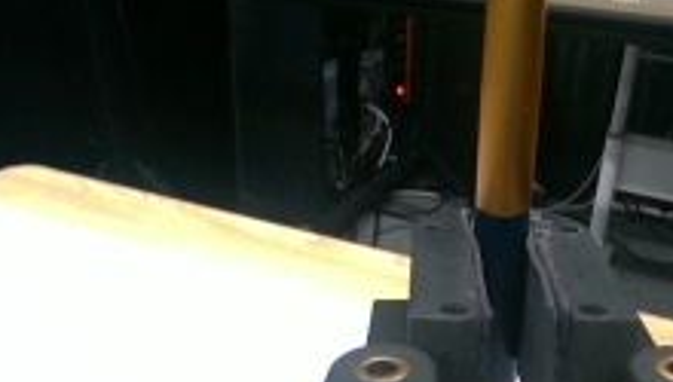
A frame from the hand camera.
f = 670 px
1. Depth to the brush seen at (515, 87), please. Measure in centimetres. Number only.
9.0
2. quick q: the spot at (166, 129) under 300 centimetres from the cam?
Yes
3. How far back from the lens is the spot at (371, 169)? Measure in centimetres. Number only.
193.7
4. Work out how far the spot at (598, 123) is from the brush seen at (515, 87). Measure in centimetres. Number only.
168.9
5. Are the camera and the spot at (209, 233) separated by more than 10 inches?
Yes
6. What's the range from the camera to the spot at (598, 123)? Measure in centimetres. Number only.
164.3
